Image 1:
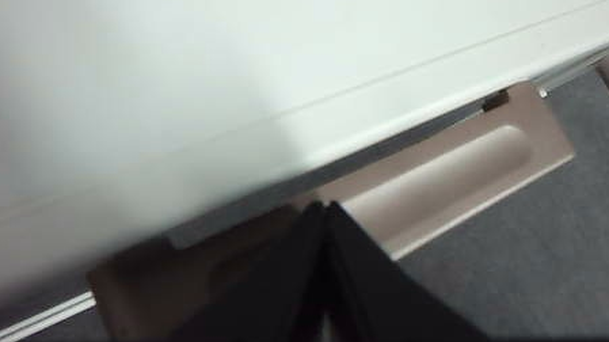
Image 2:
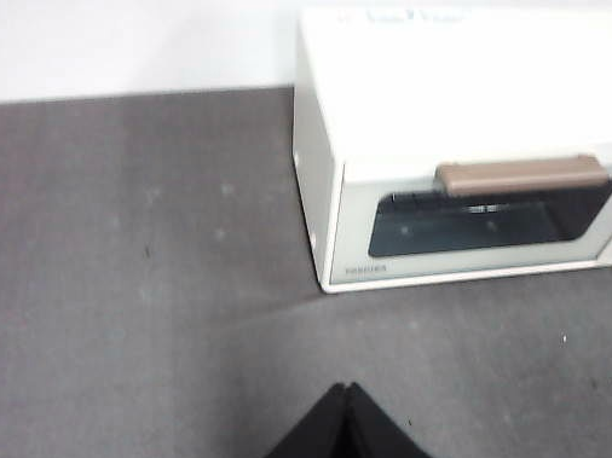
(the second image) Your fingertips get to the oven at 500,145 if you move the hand 119 mm to the right, 27 mm up and 336 mm forward.
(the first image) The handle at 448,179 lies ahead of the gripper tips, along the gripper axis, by 46 mm.
